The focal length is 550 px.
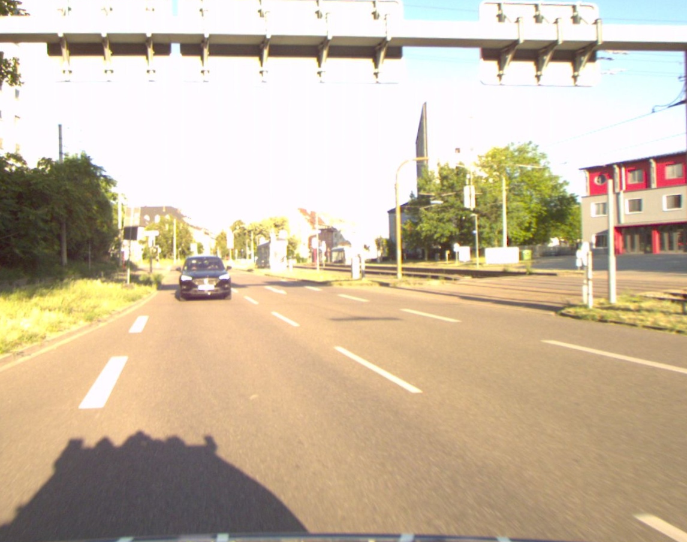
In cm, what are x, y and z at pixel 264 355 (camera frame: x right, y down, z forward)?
(-135, 135, 866)

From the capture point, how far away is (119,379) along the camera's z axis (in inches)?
280

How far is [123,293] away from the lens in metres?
18.2

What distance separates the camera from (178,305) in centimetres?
1801

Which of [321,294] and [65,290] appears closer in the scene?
[65,290]

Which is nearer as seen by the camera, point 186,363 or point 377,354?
point 186,363

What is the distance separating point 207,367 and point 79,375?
189cm

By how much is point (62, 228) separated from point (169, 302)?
57.7 feet

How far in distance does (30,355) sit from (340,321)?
22.7ft

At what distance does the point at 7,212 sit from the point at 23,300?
1215cm

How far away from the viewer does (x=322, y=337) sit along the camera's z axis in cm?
1062

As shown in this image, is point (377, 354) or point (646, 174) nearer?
point (377, 354)

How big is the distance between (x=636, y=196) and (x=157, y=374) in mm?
81438

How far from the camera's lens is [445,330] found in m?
11.9

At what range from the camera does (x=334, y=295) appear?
2096 cm

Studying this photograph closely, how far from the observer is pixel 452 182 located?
85280mm

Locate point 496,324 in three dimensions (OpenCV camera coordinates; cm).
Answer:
(312, 119, 1311)

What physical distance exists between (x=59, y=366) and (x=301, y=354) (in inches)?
152

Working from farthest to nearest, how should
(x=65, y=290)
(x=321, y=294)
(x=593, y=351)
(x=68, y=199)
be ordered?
(x=68, y=199) → (x=321, y=294) → (x=65, y=290) → (x=593, y=351)

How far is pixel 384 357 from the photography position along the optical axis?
869cm

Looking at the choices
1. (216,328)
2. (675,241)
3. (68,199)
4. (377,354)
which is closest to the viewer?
(377,354)

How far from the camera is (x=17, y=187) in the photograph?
86.7 ft

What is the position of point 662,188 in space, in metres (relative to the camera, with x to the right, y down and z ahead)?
(36.90, -10.07, 76.53)
